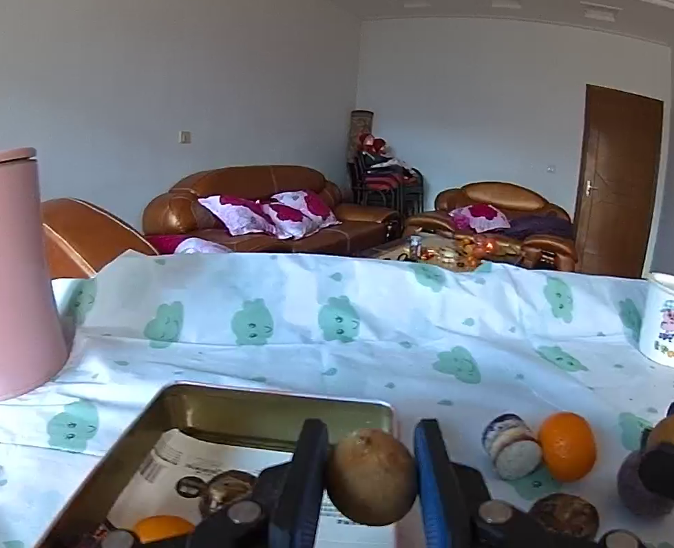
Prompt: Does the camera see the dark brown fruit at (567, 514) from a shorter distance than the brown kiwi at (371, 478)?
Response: Nope.

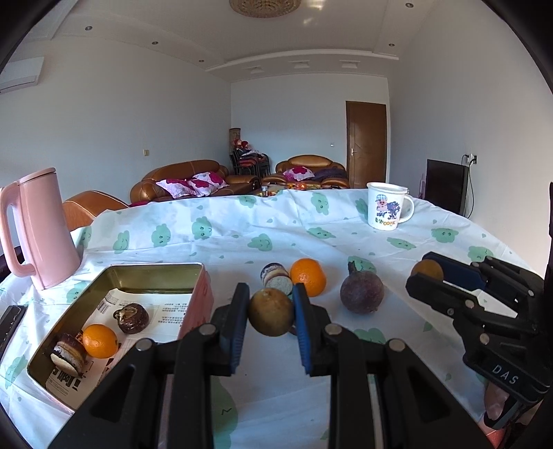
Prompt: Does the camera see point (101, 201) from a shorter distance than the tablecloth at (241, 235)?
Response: Nope.

